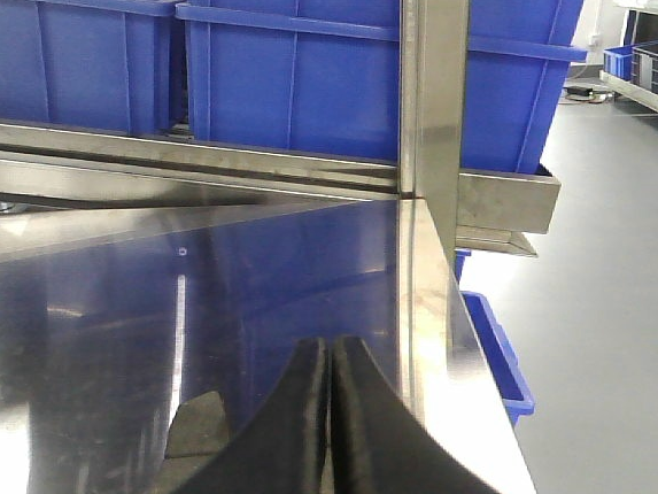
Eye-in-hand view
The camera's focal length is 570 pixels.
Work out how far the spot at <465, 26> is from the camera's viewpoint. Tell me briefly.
The spot at <465, 26> is at a depth of 21.4 inches.
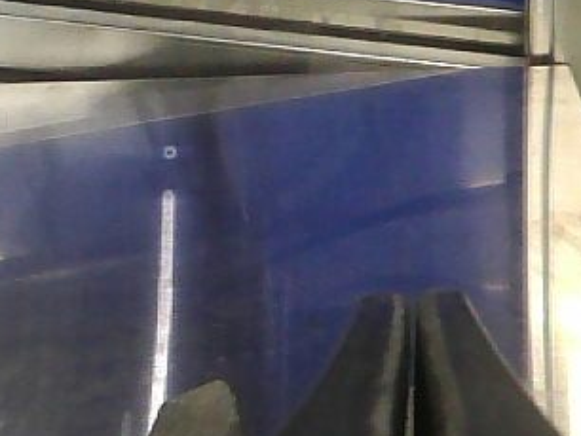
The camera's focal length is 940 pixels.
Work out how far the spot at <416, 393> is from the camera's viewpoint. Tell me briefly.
The spot at <416, 393> is at a depth of 4.0 inches.
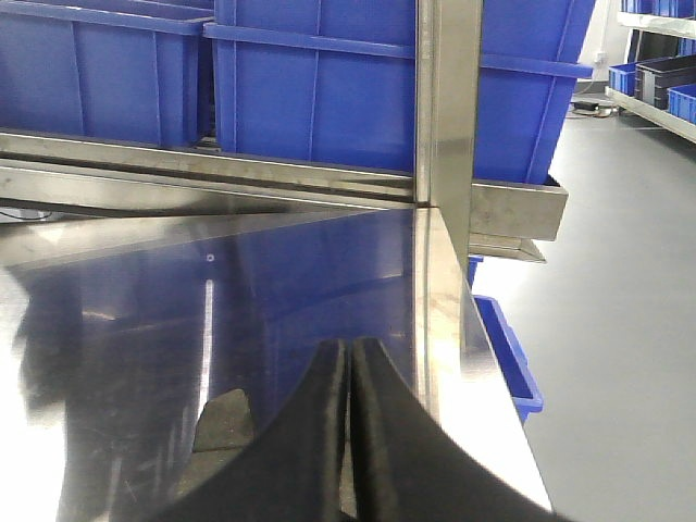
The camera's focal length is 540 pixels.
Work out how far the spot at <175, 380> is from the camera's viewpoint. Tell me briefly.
The spot at <175, 380> is at a depth of 14.0 inches.
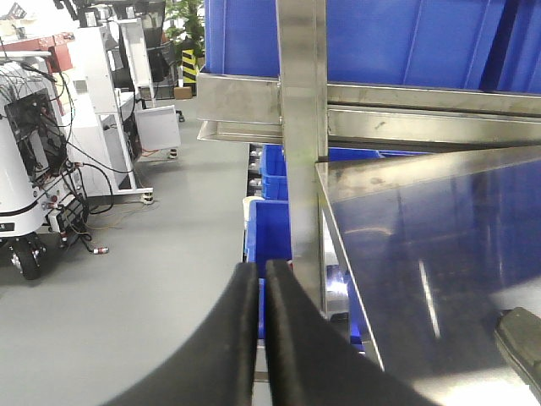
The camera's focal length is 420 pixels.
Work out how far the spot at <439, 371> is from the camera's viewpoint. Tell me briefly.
The spot at <439, 371> is at a depth of 10.5 inches.
